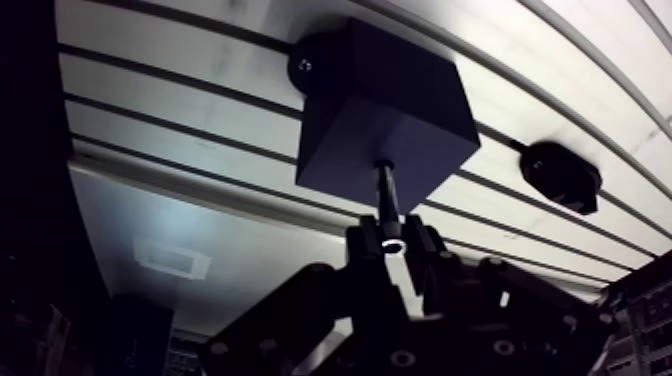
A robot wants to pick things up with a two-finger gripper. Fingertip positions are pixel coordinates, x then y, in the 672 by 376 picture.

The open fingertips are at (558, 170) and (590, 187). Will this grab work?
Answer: No

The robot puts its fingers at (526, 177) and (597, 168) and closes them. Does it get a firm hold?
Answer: No

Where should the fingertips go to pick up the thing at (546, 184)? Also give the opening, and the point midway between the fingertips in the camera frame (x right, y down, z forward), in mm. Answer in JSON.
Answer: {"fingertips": [[536, 195], [591, 148]], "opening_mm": 72, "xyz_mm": [208, -16, 283]}

